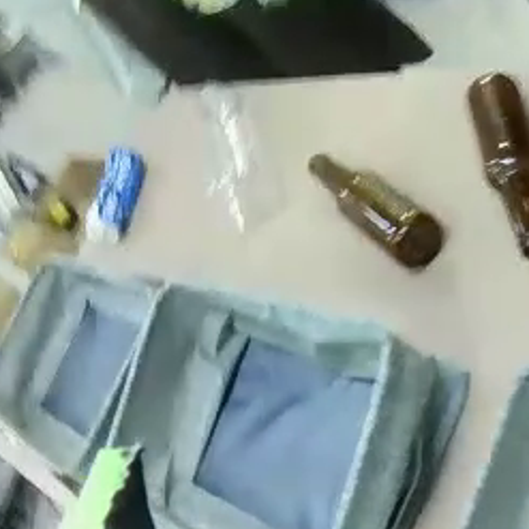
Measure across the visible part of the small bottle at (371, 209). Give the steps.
Real size ≈ 4.8 cm
Edge pixels: (358, 226), (390, 186)
Apparent size = √((390 - 358)² + (226 - 186)²) = 51 px
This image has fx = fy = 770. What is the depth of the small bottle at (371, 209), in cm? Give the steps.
Depth = focal length · real size / apparent size = 770 · 4.8 / 51 = 72.5 cm
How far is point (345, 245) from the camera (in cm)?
77.4
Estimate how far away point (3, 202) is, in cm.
306.2
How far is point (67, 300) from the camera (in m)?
1.01
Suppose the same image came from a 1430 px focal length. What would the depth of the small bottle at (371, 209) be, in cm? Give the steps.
Depth = focal length · real size / apparent size = 1430 · 4.8 / 51 = 134.6 cm
